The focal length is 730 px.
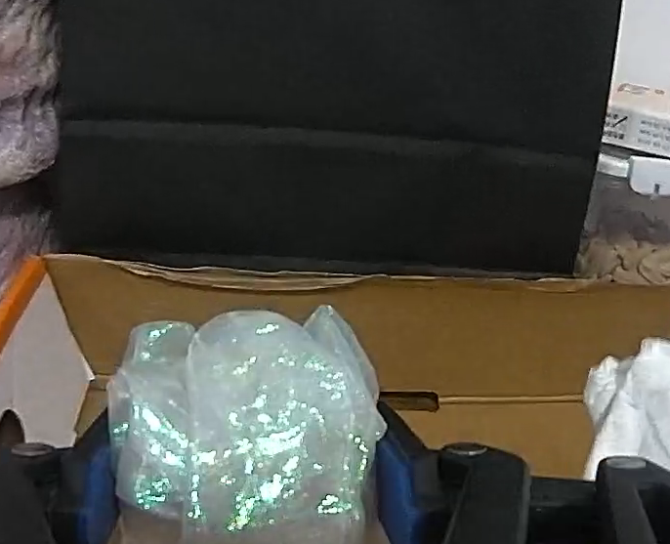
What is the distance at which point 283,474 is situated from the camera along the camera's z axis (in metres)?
0.117

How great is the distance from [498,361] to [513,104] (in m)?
0.122

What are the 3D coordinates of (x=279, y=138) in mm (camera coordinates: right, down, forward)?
(-24, -59, 317)

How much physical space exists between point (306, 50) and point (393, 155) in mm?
61

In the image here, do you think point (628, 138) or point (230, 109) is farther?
point (628, 138)

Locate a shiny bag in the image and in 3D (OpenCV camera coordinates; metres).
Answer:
(244, 455), at (-0.014, 0.030, 0.116)

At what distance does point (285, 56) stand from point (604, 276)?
0.205 metres

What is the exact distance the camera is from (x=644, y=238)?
374 millimetres

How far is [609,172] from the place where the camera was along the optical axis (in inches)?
13.43

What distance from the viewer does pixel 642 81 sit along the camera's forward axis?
442mm

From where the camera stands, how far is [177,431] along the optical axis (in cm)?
11.7

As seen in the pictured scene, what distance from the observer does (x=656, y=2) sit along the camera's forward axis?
1.373 feet

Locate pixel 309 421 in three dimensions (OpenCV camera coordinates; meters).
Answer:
(-0.004, 0.025, 0.121)

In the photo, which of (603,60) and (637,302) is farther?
(637,302)

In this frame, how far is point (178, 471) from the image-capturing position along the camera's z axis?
4.47 inches

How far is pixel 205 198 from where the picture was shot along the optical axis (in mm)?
324

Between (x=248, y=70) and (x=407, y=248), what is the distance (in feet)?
0.363

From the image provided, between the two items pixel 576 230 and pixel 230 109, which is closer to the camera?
pixel 230 109
